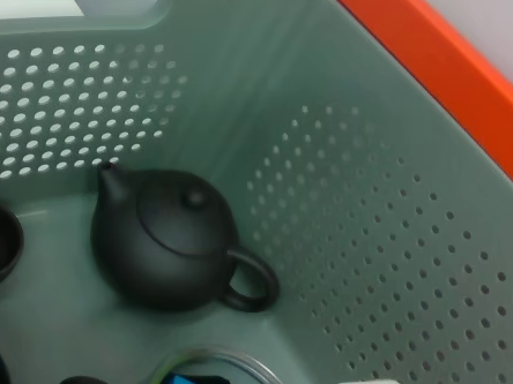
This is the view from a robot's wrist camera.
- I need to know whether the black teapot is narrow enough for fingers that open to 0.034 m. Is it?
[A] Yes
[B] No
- [B]
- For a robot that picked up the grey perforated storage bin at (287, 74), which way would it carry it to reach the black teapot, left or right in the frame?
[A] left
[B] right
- [A]
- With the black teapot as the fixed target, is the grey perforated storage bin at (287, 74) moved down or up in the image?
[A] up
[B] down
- [B]
